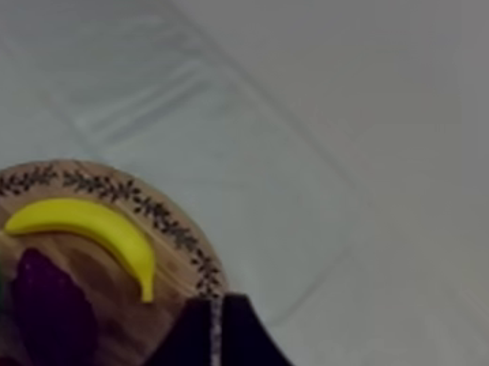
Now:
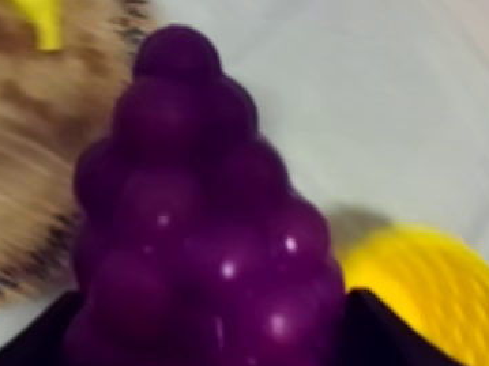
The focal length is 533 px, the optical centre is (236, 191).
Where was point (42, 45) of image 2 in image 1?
[142, 298]
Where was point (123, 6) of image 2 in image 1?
[199, 272]
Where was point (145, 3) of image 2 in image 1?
[215, 271]
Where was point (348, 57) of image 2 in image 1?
[362, 318]
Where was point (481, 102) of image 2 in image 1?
[461, 346]
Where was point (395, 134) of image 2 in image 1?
out of view
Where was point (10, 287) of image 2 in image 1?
out of view
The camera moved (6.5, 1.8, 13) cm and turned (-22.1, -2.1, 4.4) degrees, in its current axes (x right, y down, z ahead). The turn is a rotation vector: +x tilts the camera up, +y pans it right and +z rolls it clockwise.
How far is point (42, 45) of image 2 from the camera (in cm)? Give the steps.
Same point in image 1: (142, 298)
Lens distortion: too large to triangulate
Depth by eye ≈ 32.9 cm
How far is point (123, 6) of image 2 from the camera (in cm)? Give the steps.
Same point in image 1: (199, 272)
Lens distortion: too large to triangulate
Depth by eye ≈ 34.8 cm
